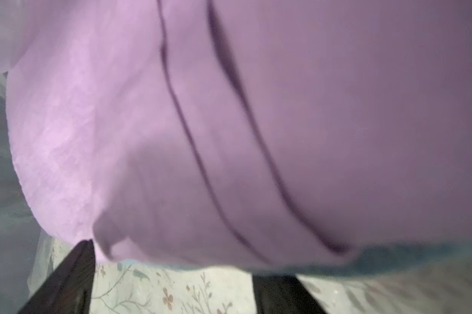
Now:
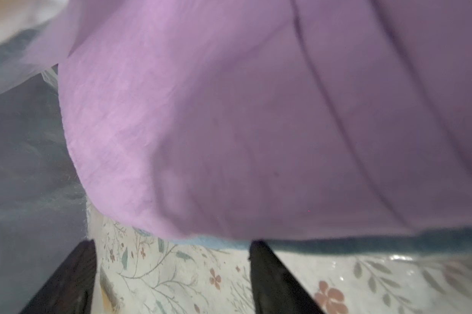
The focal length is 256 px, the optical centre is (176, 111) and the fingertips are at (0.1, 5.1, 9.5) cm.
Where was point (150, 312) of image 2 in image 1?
out of view
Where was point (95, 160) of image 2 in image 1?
[37, 178]
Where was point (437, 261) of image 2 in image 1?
[357, 281]
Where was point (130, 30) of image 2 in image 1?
[59, 44]
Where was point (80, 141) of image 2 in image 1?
[23, 157]
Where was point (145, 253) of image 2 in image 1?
[105, 271]
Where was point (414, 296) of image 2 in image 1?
out of view
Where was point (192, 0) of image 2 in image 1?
[103, 17]
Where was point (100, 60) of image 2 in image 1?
[37, 73]
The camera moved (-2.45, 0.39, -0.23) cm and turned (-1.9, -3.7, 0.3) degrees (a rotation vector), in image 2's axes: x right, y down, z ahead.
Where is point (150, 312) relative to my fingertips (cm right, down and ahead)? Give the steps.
Same point in image 1: out of view, so can't triangulate
Estimated depth: about 28.9 cm
Right of the camera: about -3.0 cm
Down from the camera: about 21.2 cm
From the fingertips = (right, down, depth) - fingertips = (-3.0, 21.2, 28.9) - (0.1, 5.1, 9.5) = (-3.1, 16.1, 19.4) cm
Would the fingertips close on that exact spot? no
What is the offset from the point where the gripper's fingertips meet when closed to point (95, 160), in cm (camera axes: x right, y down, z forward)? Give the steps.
Same point in image 1: (37, 178)
Lens distortion: small
With the camera's turn undone = (37, 178) rotated by (1.9, 3.7, -0.3) degrees = (59, 168)
Parallax in x = 59 - 95 = -36 px
Pixels from centre = 59 - 176 = -117 px
Depth = (focal length * move right - pixels from centre * move ahead) / parallax = (256 * (-2.45) - (-117) * (-0.23)) / (-36) = (-627.2 - 26.91) / (-36) = -654.11 / (-36) = 18.2 cm
Right of the camera: about -5.8 cm
Down from the camera: about 3.3 cm
From the fingertips = (right, down, depth) - fingertips = (-5.8, 3.3, 18.2) - (0.1, 5.1, 9.5) = (-5.9, -1.8, 8.7) cm
Would the fingertips close on that exact spot? no
